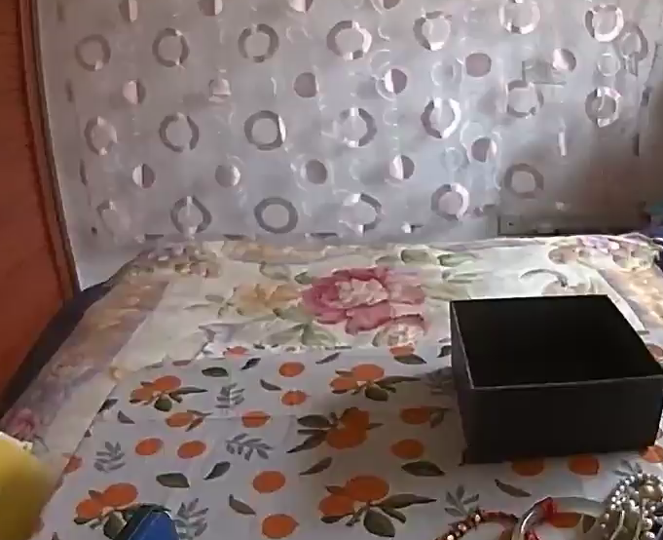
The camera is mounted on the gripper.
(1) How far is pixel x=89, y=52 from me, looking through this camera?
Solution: It's about 202.8 centimeters away.
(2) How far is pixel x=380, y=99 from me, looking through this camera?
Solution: It's about 208.7 centimeters away.
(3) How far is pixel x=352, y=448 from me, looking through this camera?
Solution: It's about 38.1 centimeters away.
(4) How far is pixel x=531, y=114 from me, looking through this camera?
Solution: It's about 207.5 centimeters away.
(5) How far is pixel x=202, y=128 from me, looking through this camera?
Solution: It's about 213.3 centimeters away.
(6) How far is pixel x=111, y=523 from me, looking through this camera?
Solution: It's about 33.1 centimeters away.
